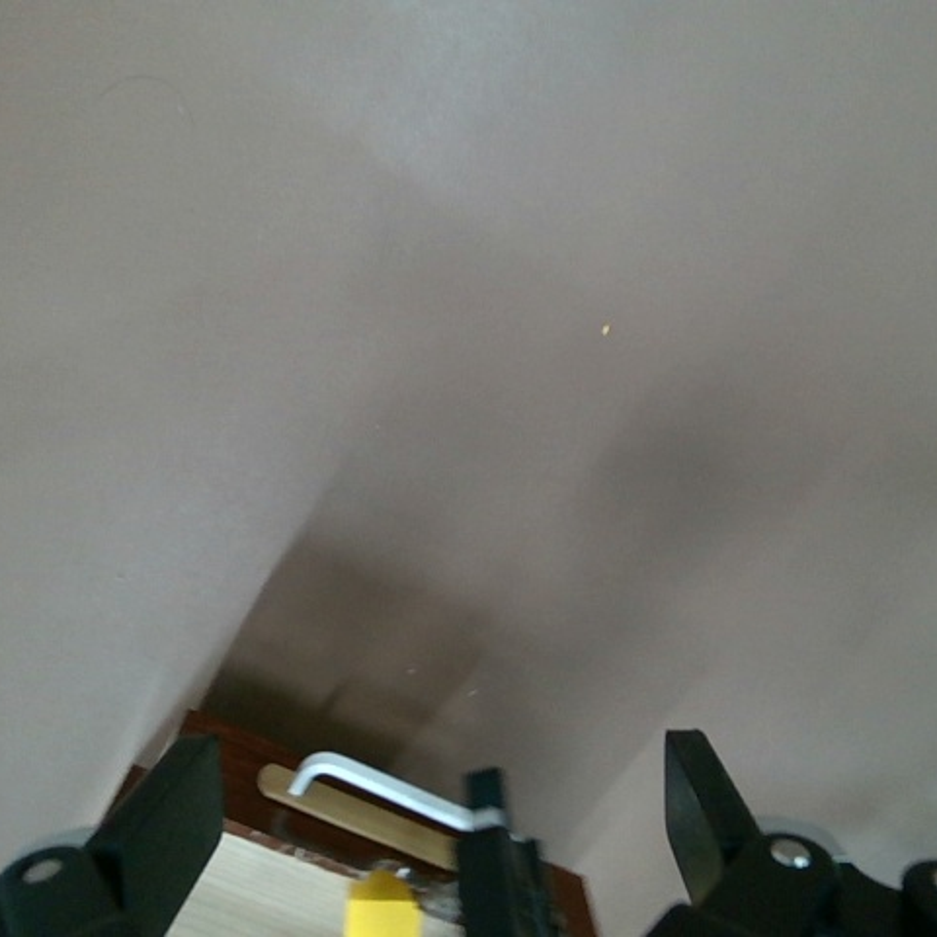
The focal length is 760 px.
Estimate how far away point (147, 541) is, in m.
0.56
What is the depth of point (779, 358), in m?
0.54
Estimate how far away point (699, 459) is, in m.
0.56
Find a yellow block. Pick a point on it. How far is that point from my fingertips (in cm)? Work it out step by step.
Where the fingertips would meet: pixel (445, 746), depth ≈ 16.4 cm
Yellow block: pixel (383, 908), depth ≈ 48.3 cm
Ahead = object depth - fingertip depth = 48.3 - 16.4 = 31.9 cm
Right of the fingertips ≈ -6.1 cm
Down from the fingertips ≈ 22.2 cm
Total distance = √(ahead² + right² + down²) = √(31.9² + (-6.1)² + 22.2²) = 39.3 cm
